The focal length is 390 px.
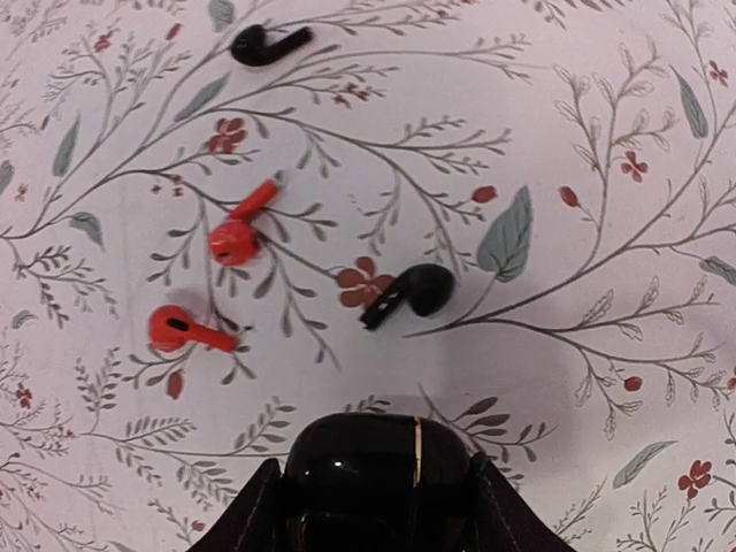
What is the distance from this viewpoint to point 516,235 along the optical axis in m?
0.122

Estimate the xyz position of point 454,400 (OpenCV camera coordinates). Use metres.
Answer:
(0.027, 0.041, 0.121)

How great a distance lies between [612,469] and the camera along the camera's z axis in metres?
0.114

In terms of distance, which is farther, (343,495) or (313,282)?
(313,282)

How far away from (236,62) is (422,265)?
108mm

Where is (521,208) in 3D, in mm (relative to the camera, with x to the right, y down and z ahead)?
(50, -22, 123)

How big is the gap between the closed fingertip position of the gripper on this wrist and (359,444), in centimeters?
2.2

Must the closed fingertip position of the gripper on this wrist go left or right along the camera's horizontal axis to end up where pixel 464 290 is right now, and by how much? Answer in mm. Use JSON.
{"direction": "right", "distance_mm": 29}

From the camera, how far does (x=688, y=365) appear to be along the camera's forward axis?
114mm

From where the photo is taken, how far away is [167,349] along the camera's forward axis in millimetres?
121

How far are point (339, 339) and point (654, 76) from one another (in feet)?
0.547

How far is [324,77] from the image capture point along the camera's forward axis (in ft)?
0.428

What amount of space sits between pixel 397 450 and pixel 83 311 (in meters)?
0.139

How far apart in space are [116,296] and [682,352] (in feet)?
0.722

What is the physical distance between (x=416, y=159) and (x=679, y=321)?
0.379ft

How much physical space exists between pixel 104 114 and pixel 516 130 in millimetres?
173

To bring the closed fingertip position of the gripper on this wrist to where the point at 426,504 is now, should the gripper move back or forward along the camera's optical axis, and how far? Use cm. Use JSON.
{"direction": "back", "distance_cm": 2.1}

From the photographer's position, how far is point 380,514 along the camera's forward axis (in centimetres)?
7.2

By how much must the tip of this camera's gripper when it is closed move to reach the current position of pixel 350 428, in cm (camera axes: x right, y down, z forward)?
(-0.6, -1.8, -1.2)

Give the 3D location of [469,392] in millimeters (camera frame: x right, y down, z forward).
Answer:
(32, 38, 120)

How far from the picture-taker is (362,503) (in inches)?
2.85

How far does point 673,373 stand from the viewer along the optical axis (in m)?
0.114

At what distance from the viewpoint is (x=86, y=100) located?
14.0 cm
